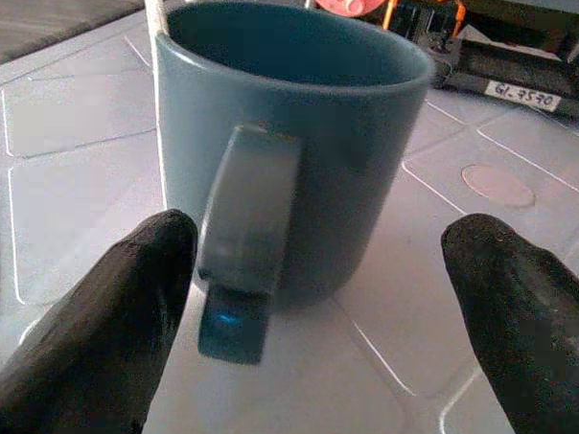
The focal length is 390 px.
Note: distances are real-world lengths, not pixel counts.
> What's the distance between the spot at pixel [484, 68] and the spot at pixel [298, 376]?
35.1 centimetres.
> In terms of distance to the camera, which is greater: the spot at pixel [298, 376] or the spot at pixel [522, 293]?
The spot at pixel [298, 376].
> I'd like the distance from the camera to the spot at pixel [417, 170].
24.6 centimetres.
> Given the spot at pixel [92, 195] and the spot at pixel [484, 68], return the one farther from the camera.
The spot at pixel [484, 68].
